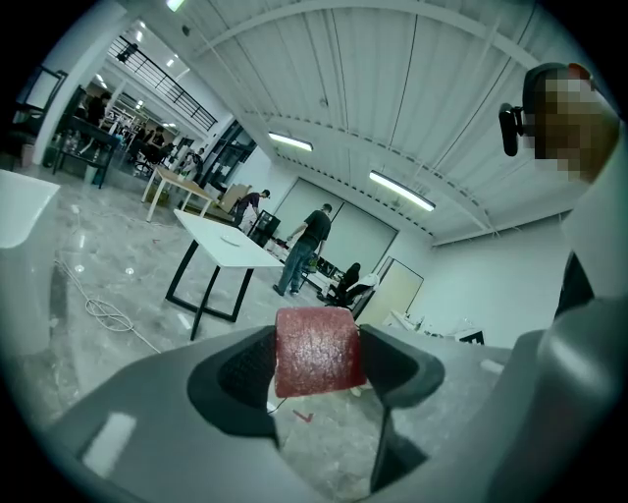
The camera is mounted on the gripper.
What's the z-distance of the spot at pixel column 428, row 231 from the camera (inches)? 133.0 in
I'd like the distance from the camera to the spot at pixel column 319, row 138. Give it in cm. 266.5 cm
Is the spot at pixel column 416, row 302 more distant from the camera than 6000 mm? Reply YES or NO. NO
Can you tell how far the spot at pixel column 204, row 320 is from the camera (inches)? 41.7 in
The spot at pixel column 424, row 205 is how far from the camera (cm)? 206.4 cm
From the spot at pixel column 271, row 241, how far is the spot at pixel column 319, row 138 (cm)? 285.1 cm
